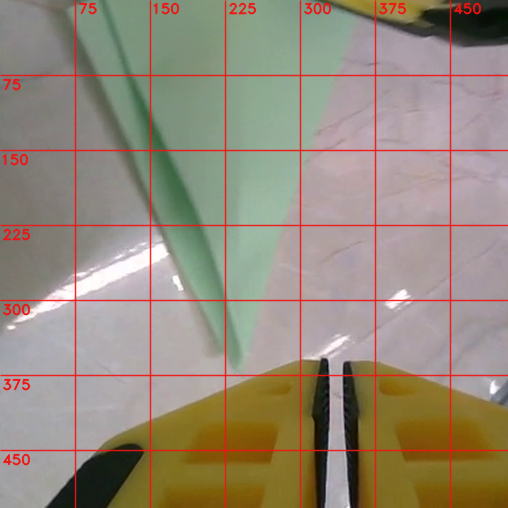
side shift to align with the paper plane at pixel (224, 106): Left 3cm.
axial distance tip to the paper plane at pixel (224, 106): 6cm.
